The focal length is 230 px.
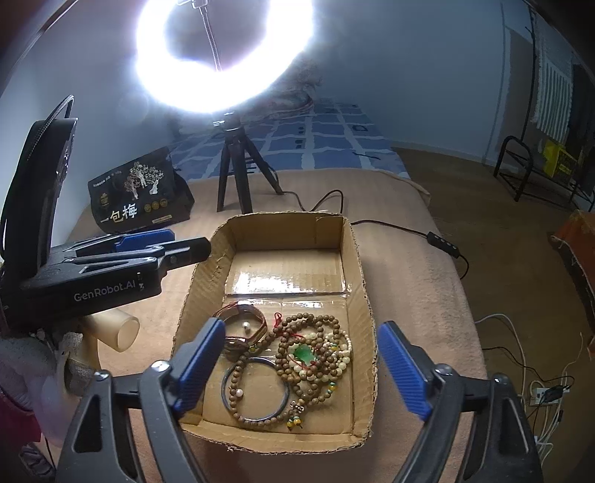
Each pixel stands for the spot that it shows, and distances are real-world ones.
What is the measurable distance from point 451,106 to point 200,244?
1853 mm

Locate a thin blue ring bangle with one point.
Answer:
[257,394]

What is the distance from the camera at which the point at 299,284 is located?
0.936ft

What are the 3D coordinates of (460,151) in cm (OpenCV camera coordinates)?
(128.3, -85.1, 133.6)

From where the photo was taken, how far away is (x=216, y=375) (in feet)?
0.70

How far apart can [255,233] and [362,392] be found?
0.786 feet

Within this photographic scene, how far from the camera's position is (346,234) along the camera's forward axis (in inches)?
10.99

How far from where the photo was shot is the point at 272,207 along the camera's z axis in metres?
0.42

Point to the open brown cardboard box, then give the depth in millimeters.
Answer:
(359, 268), 230 millimeters

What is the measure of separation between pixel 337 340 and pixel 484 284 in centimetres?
77.0

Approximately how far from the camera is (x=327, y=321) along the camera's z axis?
0.25 metres

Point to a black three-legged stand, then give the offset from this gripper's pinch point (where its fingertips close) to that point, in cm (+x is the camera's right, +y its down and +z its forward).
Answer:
[238, 167], offset (-9.4, -17.4, 19.1)

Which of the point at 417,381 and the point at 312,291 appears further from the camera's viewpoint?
the point at 312,291

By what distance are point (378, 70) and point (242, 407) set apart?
1.71 meters

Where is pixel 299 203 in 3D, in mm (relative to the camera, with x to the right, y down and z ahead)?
(0, -102, 419)

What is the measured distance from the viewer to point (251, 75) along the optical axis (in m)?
0.21

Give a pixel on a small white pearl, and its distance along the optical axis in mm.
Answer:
[245, 326], 252 mm

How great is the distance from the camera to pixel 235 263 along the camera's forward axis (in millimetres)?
316

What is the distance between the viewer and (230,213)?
417 mm

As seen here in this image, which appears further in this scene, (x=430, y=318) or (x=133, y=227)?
(x=133, y=227)

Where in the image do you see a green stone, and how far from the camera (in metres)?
[305, 353], 0.221 metres

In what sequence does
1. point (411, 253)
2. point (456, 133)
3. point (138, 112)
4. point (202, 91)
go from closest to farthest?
point (202, 91)
point (411, 253)
point (138, 112)
point (456, 133)
